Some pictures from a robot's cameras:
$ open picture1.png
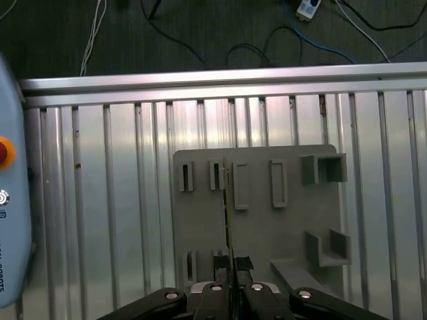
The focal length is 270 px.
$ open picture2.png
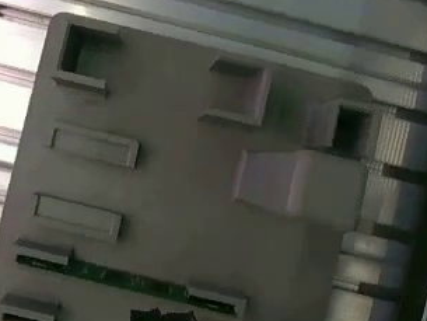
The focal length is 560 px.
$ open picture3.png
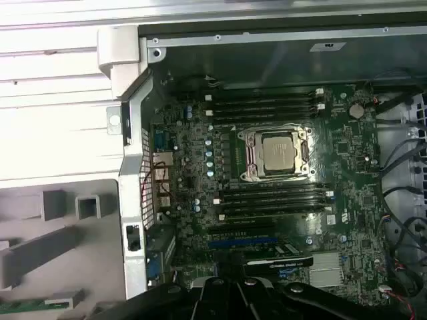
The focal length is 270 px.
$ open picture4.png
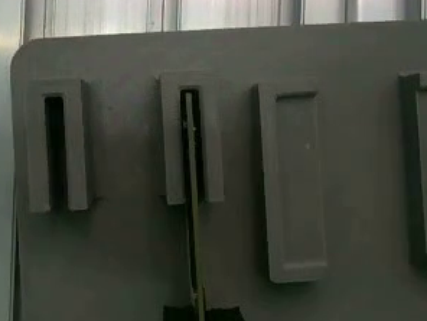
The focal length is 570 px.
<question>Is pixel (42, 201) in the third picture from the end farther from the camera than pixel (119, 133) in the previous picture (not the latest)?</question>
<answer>Yes</answer>
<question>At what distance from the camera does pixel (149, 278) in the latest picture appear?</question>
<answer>17.4 centimeters</answer>
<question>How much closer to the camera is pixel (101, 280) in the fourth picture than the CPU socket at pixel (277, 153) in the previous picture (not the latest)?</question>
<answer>18.1 centimeters</answer>
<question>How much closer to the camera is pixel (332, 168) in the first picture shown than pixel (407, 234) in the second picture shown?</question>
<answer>6.5 centimeters</answer>
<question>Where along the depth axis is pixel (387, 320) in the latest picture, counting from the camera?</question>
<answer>18.5 centimeters</answer>
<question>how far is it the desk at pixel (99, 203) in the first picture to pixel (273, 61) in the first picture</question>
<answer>108.5 centimeters</answer>
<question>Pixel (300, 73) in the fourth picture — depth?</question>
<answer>17.6 centimeters</answer>
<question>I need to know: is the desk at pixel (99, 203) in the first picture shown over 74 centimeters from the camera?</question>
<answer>No</answer>
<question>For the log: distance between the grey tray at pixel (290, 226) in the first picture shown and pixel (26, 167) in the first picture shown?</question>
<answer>32.1 centimeters</answer>
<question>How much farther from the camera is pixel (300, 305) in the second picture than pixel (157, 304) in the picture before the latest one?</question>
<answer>27.6 centimeters</answer>
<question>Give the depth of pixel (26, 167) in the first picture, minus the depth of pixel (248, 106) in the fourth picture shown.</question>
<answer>13.4 centimeters</answer>
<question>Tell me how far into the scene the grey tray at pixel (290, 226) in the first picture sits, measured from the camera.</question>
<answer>33.8 centimeters</answer>
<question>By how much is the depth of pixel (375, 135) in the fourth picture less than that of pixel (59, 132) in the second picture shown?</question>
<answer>15.7 centimeters</answer>
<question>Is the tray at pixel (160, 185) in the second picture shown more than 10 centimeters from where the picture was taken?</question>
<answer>Yes</answer>
